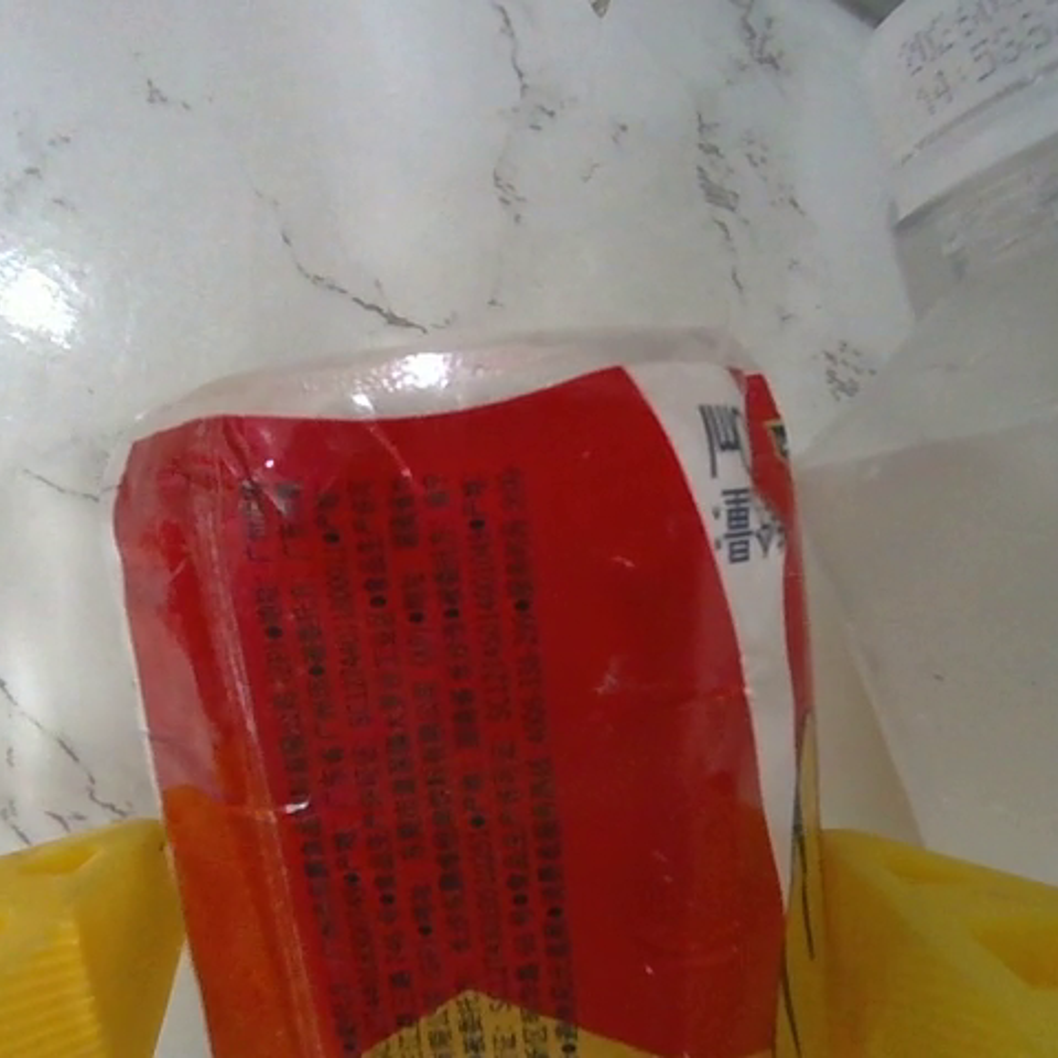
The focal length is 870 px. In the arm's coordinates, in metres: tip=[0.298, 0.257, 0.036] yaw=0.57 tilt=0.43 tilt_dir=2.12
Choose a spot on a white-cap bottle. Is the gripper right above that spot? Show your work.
White-cap bottle: pixel (1037, 486)
Where the gripper would land: (490, 871)
Error right in the image ~ 0.074 m
Error up in the image ~ 0.043 m
Image right, in the arm's axes = (cos(yaw), sin(yaw)) = (cos(0.57), sin(0.57)) = (0.842, 0.540)
Image up, in the arm's axes = (-sin(yaw), cos(yaw)) = (-0.540, 0.842)
Move = error right * image right + error up * image up = 0.074 * (0.842, 0.540) + 0.043 * (-0.540, 0.842) = (0.039, 0.076) m
Goal = tip + move = (0.298, 0.257) + (0.039, 0.076) = (0.337, 0.333) m
Length of the move = sqrt(0.039**2 + 0.076**2) = 0.085 m
Lined up (within 0.02 m)? 0.085 >= 0.02, so no
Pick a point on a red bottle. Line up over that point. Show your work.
Red bottle: pixel (463, 750)
Where the gripper would land: (490, 871)
Error right in the image ~ -0.002 m
Error up in the image ~ 0.020 m
Image right, in the arm's axes = (cos(yaw), sin(yaw)) = (cos(0.57), sin(0.57)) = (0.842, 0.540)
Image up, in the arm's axes = (-sin(yaw), cos(yaw)) = (-0.540, 0.842)
Move = error right * image right + error up * image up = -0.002 * (0.842, 0.540) + 0.020 * (-0.540, 0.842) = (-0.012, 0.016) m
Goal = tip + move = (0.298, 0.257) + (-0.012, 0.016) = (0.286, 0.273) m
Length of the move = sqrt((-0.012)**2 + 0.016**2) = 0.02000 m
Lined up to begin with (within 0.02 m)? 0.02000 >= 0.02, so no
